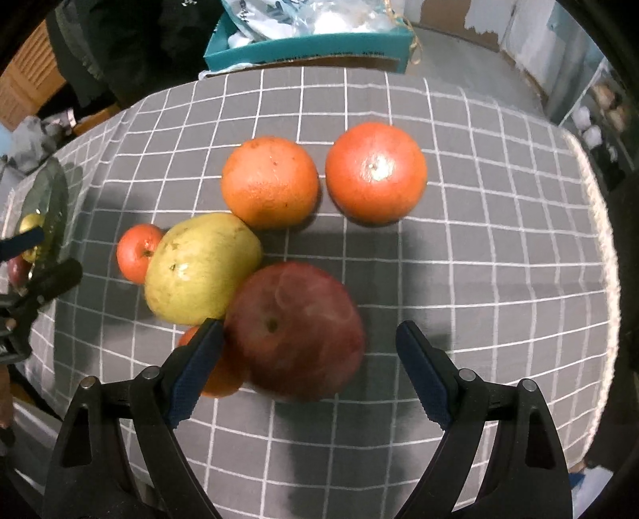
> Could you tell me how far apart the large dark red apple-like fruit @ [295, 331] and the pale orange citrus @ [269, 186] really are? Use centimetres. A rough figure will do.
8 centimetres
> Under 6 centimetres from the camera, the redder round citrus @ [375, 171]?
nope
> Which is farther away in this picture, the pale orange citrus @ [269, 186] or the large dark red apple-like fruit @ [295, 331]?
the pale orange citrus
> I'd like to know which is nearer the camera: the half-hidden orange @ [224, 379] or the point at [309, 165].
the half-hidden orange @ [224, 379]
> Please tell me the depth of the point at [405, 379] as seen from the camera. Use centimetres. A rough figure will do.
14 centimetres
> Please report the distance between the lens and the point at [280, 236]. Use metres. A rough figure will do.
0.18 metres
